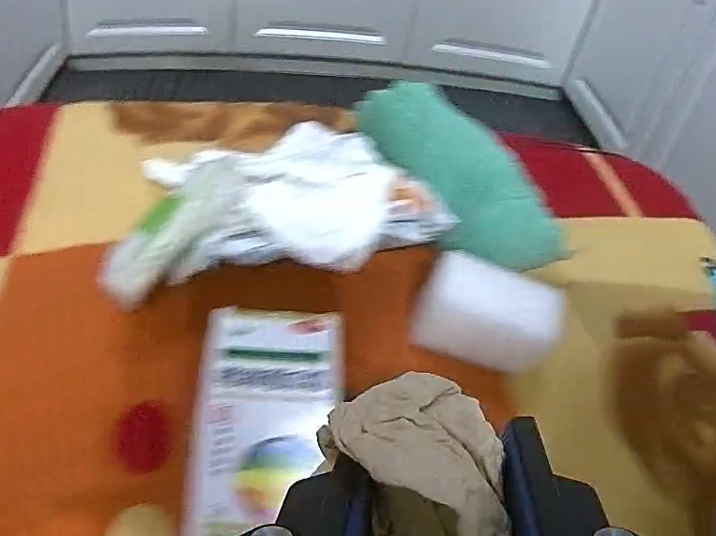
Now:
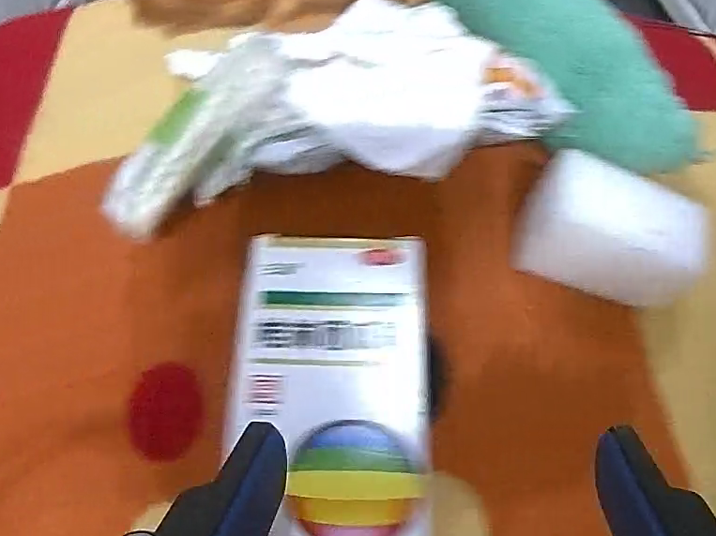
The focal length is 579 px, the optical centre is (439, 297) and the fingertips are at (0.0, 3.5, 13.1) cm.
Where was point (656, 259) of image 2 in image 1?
[521, 335]
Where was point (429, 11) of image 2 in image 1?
[352, 140]
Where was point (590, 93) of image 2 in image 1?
[472, 207]
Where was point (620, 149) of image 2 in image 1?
[495, 250]
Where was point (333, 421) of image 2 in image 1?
[271, 438]
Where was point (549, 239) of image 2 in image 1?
[436, 318]
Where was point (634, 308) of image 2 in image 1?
[503, 373]
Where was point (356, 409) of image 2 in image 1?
[289, 431]
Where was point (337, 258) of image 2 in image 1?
[278, 325]
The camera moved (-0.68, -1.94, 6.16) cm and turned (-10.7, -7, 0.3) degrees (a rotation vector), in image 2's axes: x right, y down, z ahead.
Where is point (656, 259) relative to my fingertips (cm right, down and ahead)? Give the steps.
Same point in image 1: (521, 335)
Lens distortion: too large to triangulate
Estimated depth ≈ 17.4 cm
Right of the camera ≈ 6.9 cm
Down from the camera ≈ -1.2 cm
From the fingertips = (right, down, depth) - fingertips = (6.9, -1.2, 17.4) - (0.0, 3.5, 13.1) = (6.9, -4.7, 4.3) cm
Would closing now pinch that exact spot? no
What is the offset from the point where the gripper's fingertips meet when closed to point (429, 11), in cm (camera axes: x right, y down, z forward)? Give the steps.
Same point in image 1: (352, 140)
Lens distortion: too large to triangulate
Estimated depth ≈ 21.3 cm
Right of the camera ≈ -0.4 cm
Down from the camera ≈ -11.5 cm
From the fingertips = (right, down, depth) - fingertips = (-0.4, -11.5, 21.3) - (0.0, 3.5, 13.1) = (-0.4, -15.0, 8.2) cm
Would closing now pinch that exact spot? no
